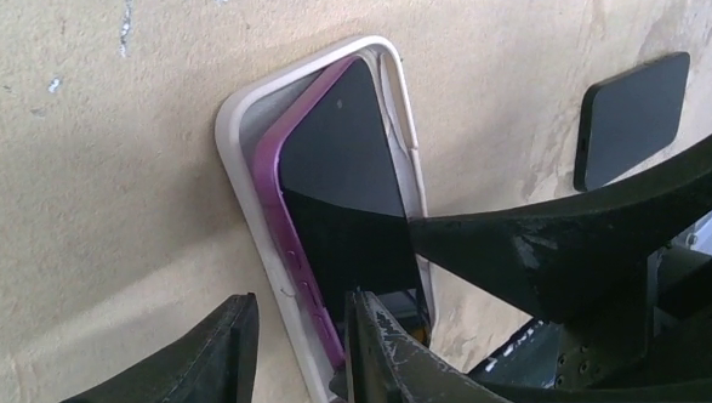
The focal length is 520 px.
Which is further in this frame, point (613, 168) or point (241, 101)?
point (613, 168)

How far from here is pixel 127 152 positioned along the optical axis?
14.3cm

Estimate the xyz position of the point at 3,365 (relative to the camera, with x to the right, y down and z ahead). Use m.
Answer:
(-0.095, 0.044, 0.134)

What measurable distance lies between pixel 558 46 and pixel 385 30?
0.443 feet

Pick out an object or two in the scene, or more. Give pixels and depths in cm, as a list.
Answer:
- dark slab (633, 119): 36.4 cm
- phone case (233, 125): 15.7 cm

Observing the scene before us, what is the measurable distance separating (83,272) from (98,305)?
0.012m

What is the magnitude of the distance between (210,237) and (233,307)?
0.049 metres

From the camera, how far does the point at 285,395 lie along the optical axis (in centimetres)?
21.2

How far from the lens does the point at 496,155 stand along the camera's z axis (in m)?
0.274

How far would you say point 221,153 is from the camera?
6.40 inches

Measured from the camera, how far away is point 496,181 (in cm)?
28.1

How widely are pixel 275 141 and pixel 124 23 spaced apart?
51mm

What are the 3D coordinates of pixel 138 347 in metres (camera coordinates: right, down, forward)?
(-0.069, 0.046, 0.160)

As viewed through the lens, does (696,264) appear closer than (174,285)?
No

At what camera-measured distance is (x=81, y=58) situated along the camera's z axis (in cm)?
12.9

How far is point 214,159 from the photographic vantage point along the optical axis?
162 millimetres

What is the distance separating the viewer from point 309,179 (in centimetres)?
15.2

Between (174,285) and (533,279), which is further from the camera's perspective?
(533,279)
